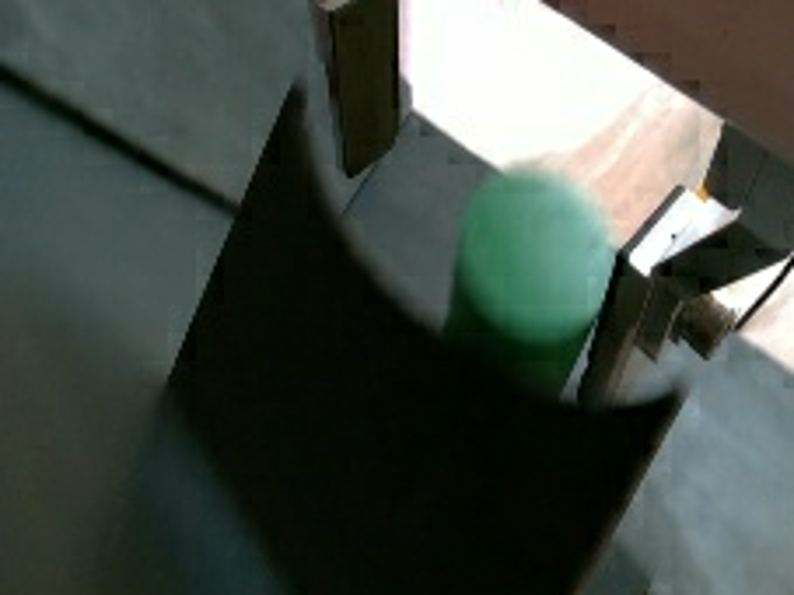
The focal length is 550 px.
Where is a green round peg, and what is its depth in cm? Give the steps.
Location: (536, 257)
Opposite edges: (459, 242), (599, 305)
Apparent span = √((599 - 459)² + (305 - 242)²) = 154 px
Physical span ≈ 3.0 cm
Depth = focal length × physical span / apparent span = 550 × 3.0 / 154 = 10.7 cm
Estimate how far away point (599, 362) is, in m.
0.123
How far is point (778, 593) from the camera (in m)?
0.295
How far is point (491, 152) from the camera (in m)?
0.623
